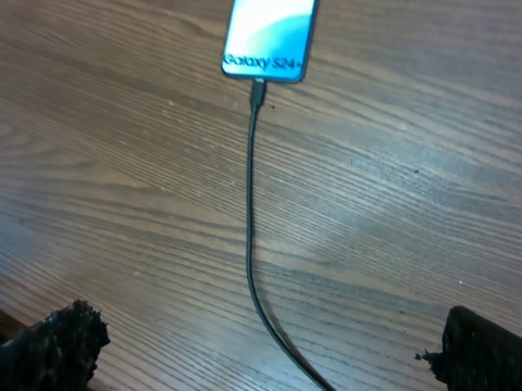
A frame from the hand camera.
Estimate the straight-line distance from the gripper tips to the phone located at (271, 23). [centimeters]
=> 27.3 centimeters.
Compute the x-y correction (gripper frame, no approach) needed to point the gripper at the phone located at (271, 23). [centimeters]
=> Left: 0.4 centimeters and up: 7.9 centimeters.
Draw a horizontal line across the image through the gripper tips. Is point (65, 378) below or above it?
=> Below.
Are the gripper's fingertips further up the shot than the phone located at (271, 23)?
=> No.
